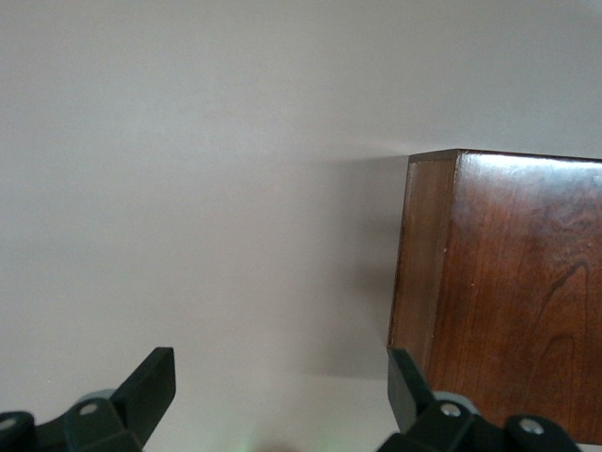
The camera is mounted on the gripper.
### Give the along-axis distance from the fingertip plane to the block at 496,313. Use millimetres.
approx. 256 mm

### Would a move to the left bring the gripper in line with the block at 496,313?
nope

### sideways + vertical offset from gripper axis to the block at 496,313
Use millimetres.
right: 235 mm; down: 58 mm

